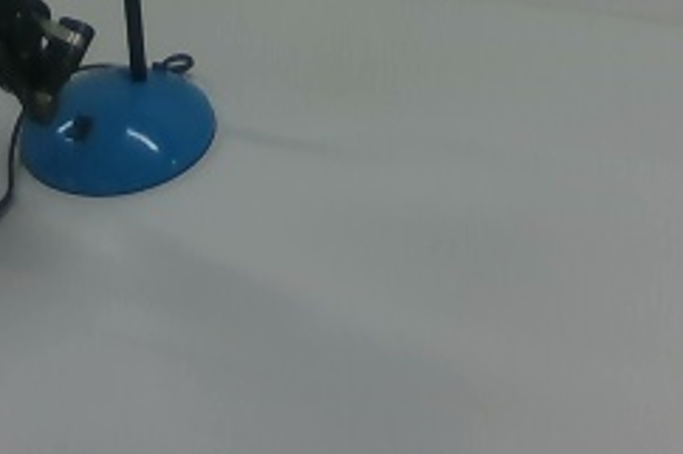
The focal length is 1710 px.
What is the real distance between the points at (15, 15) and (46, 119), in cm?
12.4
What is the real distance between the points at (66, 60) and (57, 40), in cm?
1.4
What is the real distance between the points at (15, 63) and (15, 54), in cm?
0.6
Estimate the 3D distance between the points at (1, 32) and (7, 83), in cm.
6.2
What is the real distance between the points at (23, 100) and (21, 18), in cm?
9.8
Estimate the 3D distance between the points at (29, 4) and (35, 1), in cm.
0.7
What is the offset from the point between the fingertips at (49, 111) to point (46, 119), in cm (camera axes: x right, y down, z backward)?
-0.1, 0.5, 1.3
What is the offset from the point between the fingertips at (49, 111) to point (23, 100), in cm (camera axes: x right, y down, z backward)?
-1.5, -0.8, 2.5
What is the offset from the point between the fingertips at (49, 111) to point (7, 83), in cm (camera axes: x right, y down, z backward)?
-2.5, -2.0, 3.8
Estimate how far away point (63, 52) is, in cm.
104.0
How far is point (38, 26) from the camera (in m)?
1.033
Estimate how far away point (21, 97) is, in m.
1.109
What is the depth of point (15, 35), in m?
1.043
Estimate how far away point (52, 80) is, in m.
1.070
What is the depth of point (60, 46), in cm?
104.7
